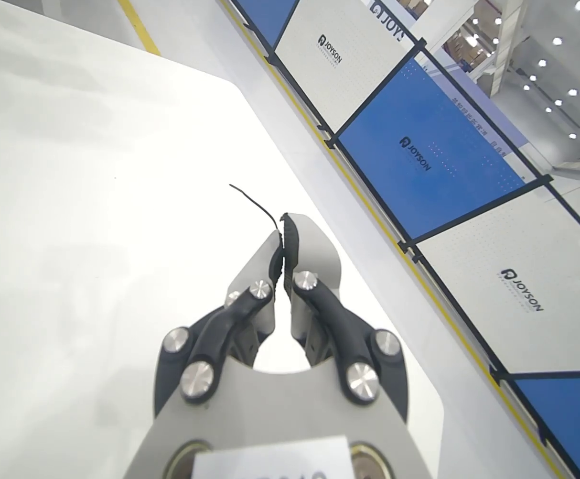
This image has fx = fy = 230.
Q1. Estimate the distance between the camera and point [382, 96].
[A] 199 centimetres
[B] 389 centimetres
A1. A

Q2. How far does point [49, 292] sit from point [382, 96]?
[A] 545 centimetres
[B] 252 centimetres
[C] 117 centimetres
A2. B

Q3. Can you tell how far point [149, 227] is from the camera?
[A] 15 centimetres
[B] 4 centimetres
[C] 8 centimetres
[D] 28 centimetres
A3. D

Q4. what depth is point [476, 145] at
[A] 83 centimetres
[B] 168 centimetres
A4. B

Q5. depth of point [92, 442]
[A] 10 centimetres
[B] 18 centimetres
[C] 30 centimetres
A5. B

Q6. Who's farther from the camera here, point [49, 292] or point [389, 200]?
[A] point [389, 200]
[B] point [49, 292]
A6. A

Q7. Guess how far point [412, 190] is from the lens.
[A] 206 centimetres
[B] 95 centimetres
[C] 20 centimetres
[D] 44 centimetres
A7. A

